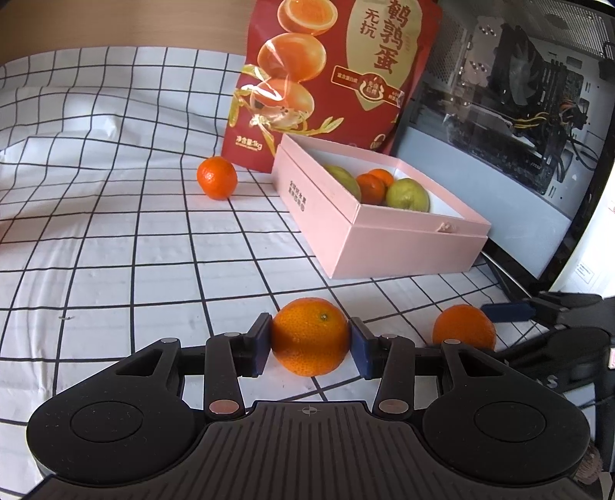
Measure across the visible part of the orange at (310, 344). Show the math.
Real span: about 3.9 cm
Opposite edges: (310, 297), (310, 377)
Span in pixels = 377 - 297 = 80 px
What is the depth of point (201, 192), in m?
0.300
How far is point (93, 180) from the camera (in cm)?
25.7
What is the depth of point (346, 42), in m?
0.304
